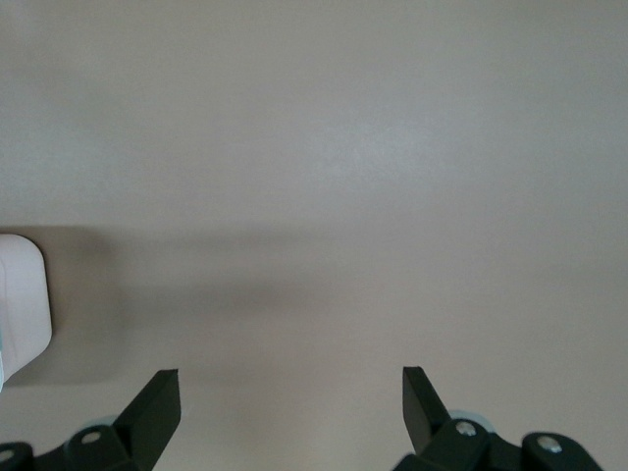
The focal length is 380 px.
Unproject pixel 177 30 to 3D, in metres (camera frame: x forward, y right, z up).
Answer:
(0.537, -0.199, 0.294)

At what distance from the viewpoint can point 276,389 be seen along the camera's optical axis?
61.0cm

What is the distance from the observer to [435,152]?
559 mm

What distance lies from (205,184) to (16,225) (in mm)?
299

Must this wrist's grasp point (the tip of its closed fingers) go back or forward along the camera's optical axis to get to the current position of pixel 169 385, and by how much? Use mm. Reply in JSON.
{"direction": "back", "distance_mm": 20}

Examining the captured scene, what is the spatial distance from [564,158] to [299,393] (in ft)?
1.79

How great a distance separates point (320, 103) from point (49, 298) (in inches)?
20.28

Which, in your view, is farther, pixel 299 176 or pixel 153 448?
pixel 299 176

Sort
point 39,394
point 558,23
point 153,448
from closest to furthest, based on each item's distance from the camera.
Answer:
1. point 153,448
2. point 558,23
3. point 39,394

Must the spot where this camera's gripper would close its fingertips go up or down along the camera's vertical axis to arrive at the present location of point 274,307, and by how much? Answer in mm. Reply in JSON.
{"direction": "down", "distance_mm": 50}

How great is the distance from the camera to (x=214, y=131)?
0.56m

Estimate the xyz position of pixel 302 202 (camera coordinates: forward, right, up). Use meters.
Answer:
(0.570, -0.020, 0.052)

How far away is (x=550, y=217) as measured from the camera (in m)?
0.57

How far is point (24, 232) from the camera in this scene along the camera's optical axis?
57.6 cm

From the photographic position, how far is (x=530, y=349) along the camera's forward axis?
1.969ft

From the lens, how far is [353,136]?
55.7 cm

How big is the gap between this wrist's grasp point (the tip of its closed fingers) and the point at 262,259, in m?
0.42

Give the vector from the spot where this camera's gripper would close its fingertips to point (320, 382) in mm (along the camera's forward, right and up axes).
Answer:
(444, 17, -173)

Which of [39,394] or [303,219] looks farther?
[39,394]

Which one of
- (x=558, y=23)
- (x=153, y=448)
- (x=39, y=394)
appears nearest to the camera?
(x=153, y=448)

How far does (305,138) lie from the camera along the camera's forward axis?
557 millimetres

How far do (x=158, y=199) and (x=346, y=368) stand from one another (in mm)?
392

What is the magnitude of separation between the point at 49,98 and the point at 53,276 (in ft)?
0.87

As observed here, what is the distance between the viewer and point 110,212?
572 mm

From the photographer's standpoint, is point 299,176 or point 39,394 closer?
point 299,176

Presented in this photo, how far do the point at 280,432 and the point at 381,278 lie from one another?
12.00 inches

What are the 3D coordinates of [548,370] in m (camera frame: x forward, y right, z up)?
(0.605, 0.373, -0.215)
